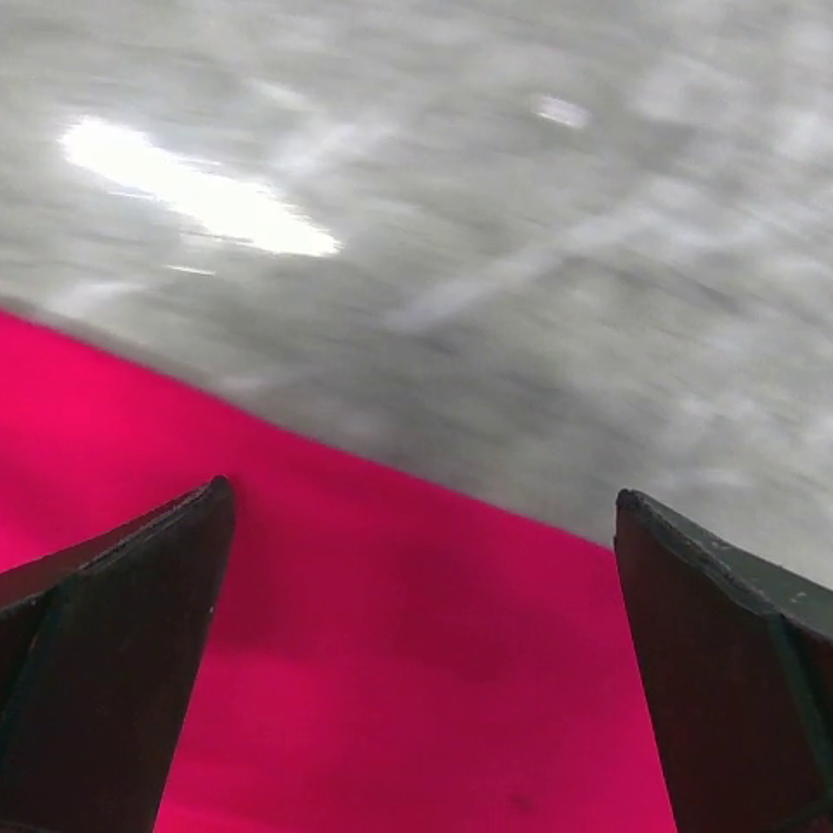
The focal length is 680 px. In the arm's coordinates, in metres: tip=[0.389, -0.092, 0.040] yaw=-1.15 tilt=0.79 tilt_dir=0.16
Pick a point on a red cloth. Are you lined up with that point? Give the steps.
Red cloth: pixel (419, 669)
Going straight down, the gripper lands at: (402, 478)
Gap right in the image ≈ 0.004 m
Gap up in the image ≈ -0.051 m
Image right, in the arm's axes = (cos(yaw), sin(yaw)) = (cos(-1.15), sin(-1.15)) = (0.408, -0.913)
Image up, in the arm's axes = (-sin(yaw), cos(yaw)) = (0.913, 0.408)
Move = gap right * image right + gap up * image up = 0.004 * (0.408, -0.913) + (-0.051) * (0.913, 0.408) = (-0.045, -0.024) m
Goal = tip + move = (0.389, -0.092) + (-0.045, -0.024) = (0.344, -0.116) m
Distance to move = sqrt((-0.045)^2 + (-0.024)^2) = 0.051 m
Lined up (within 0.02 m)? 0.051 >= 0.02, so no
